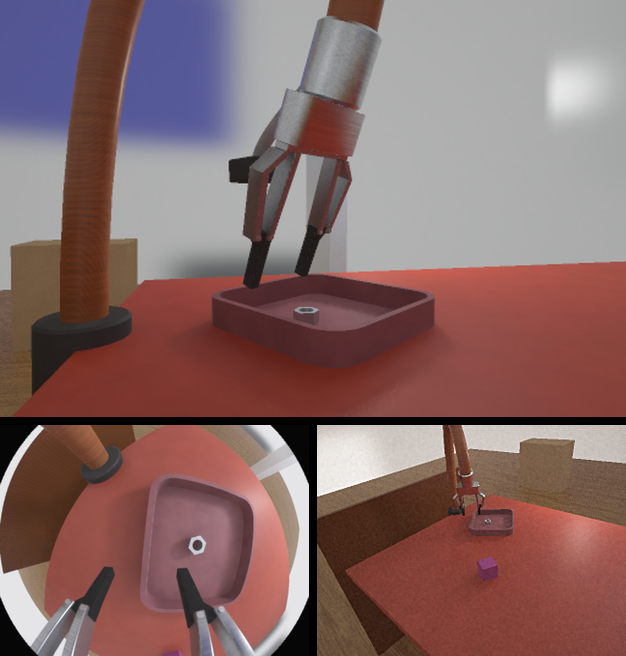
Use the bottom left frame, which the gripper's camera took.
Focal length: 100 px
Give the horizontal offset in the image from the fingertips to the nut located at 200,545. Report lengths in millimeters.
Right by 81 mm
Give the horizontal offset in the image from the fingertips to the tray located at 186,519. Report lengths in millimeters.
Right by 60 mm
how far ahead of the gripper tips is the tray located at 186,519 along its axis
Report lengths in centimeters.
8.0 cm
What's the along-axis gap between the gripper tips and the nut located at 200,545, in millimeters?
59 mm
